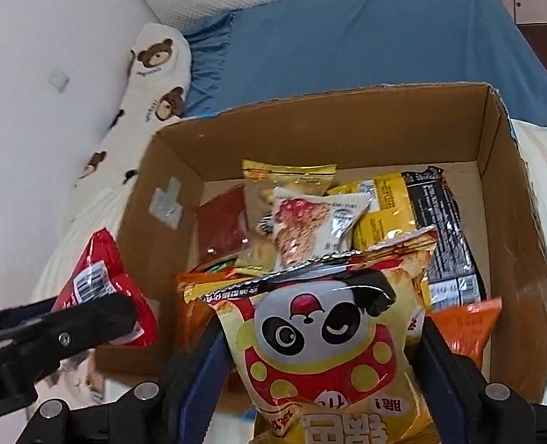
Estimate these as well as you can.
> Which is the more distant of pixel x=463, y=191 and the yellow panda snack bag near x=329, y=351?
Pixel x=463, y=191
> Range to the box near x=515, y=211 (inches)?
Roughly 8.0 inches
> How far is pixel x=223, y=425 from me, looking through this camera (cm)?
Roughly 30.5 centimeters
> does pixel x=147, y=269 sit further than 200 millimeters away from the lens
Yes
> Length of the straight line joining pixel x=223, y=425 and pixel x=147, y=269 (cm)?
Roughly 17.5 centimeters
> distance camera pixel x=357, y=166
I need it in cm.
Roughly 34.8 centimeters
